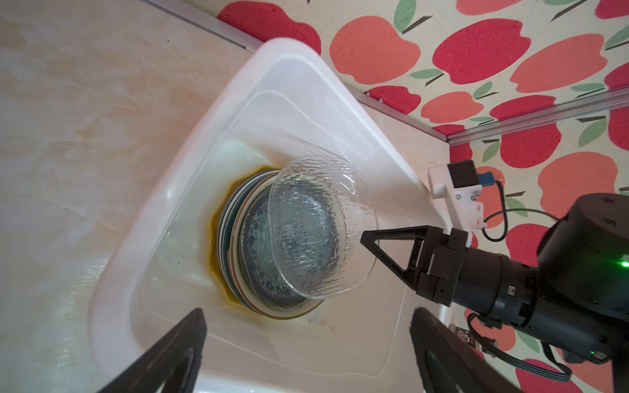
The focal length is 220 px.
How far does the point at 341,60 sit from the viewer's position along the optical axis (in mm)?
427

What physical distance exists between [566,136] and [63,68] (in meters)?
0.99

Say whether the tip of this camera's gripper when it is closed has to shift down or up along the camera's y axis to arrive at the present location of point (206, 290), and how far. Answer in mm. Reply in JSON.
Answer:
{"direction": "down", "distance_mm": 64}

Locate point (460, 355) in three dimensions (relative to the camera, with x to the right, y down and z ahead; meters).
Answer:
(0.046, 0.047, 0.067)

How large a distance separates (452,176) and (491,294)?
11.2 cm

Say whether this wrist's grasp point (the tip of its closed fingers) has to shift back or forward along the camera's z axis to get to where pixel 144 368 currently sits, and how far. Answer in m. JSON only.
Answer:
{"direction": "back", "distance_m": 0.032}

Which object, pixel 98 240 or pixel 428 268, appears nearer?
pixel 428 268

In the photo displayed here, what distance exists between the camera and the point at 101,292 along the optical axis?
98 millimetres

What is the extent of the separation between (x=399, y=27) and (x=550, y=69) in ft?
1.22

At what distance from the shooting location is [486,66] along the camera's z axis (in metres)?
0.45

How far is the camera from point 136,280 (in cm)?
10.6

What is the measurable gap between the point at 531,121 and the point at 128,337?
91.4cm

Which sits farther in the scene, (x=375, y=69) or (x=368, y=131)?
(x=375, y=69)

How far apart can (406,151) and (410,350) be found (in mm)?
450

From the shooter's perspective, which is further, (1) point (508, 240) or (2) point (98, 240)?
(1) point (508, 240)

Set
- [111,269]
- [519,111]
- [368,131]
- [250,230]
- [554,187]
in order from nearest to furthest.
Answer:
[111,269]
[368,131]
[250,230]
[554,187]
[519,111]

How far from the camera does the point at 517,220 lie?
64.1 cm

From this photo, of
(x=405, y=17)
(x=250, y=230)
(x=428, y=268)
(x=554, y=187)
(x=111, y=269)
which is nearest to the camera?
(x=111, y=269)

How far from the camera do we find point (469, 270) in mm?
194

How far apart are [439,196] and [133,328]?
0.871ft

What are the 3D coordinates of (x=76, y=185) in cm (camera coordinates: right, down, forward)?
(-23.5, -0.7, 22.1)

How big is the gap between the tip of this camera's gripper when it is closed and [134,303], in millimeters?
86

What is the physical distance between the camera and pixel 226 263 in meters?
0.25

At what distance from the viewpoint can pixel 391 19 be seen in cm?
34.7

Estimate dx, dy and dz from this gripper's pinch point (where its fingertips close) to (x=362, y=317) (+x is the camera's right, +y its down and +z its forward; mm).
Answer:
(77, 123, 230)

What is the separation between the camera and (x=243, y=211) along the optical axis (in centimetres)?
25.6

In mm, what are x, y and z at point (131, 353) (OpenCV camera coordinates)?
(-84, 71, 103)
